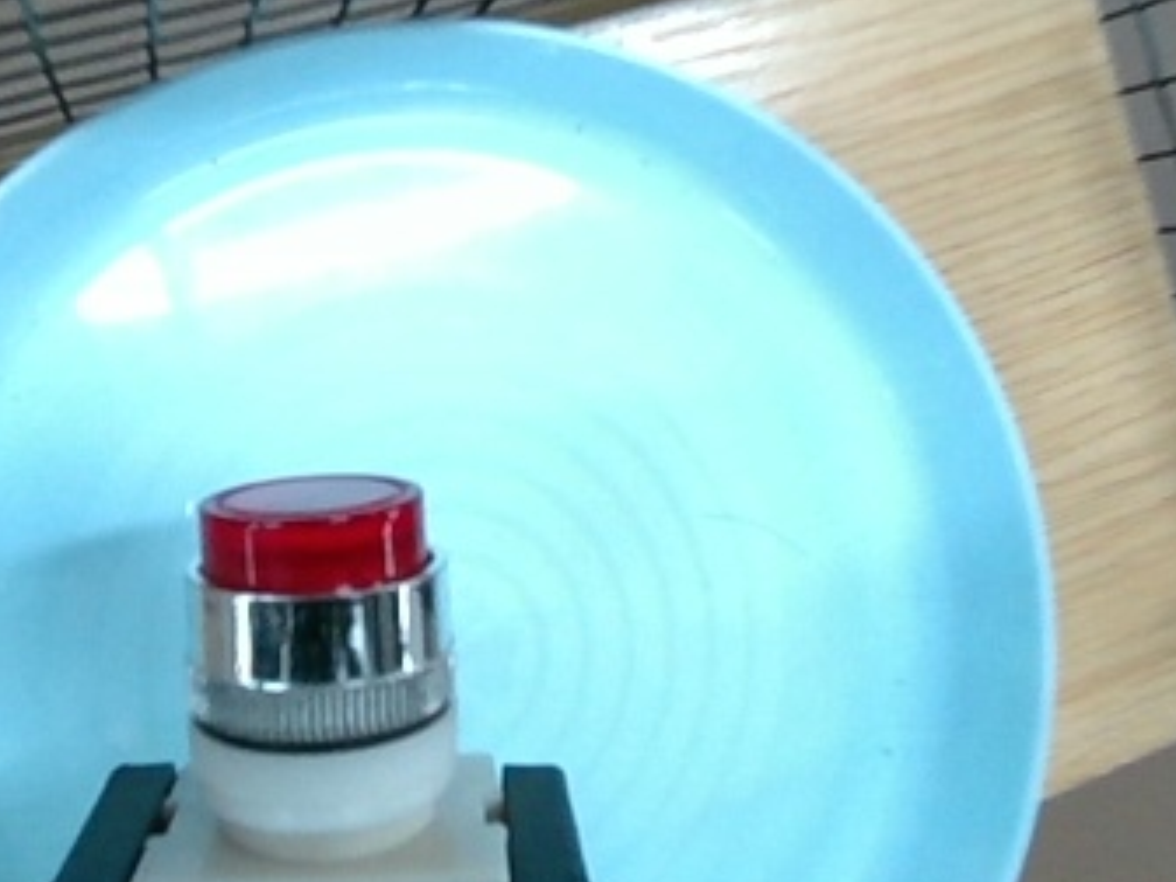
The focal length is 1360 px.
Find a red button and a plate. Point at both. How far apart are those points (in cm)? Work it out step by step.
Red button: pixel (323, 533), depth: about 14.2 cm
Plate: pixel (502, 264), depth: about 24.0 cm
Offset across the image: about 4.1 cm
Depth offset = 24.0 - 14.2 = 9.8 cm
Total distance = sqrt(offset across the image^2 + depth offset^2) = sqrt(4.1^2 + 9.8^2) = 10.6 cm
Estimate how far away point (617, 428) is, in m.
0.246
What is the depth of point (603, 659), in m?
0.245
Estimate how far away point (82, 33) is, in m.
0.223
